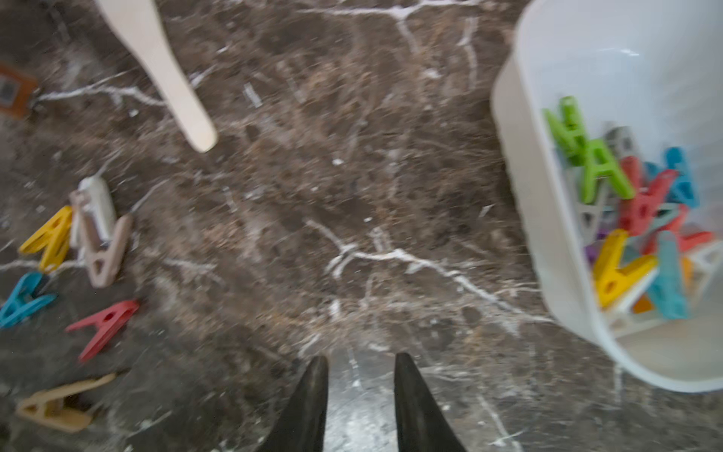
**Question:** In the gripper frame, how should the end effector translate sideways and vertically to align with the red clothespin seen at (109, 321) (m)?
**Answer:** left 0.21, down 0.07

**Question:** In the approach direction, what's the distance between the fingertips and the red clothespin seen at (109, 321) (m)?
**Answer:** 0.09

